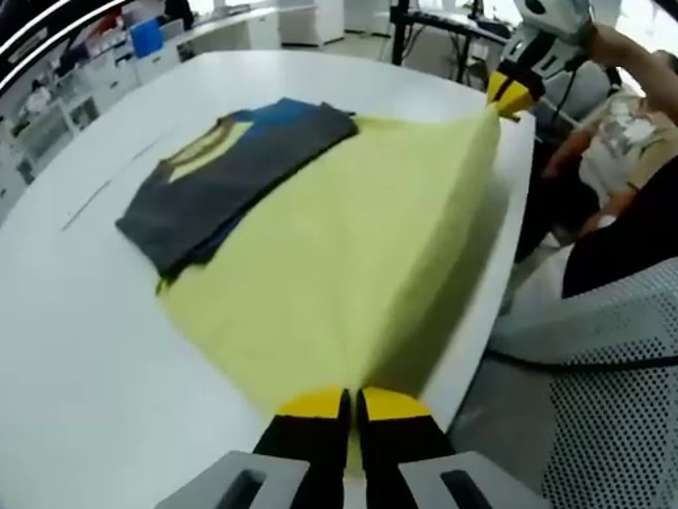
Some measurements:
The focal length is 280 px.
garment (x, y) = column 340, row 245
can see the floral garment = no
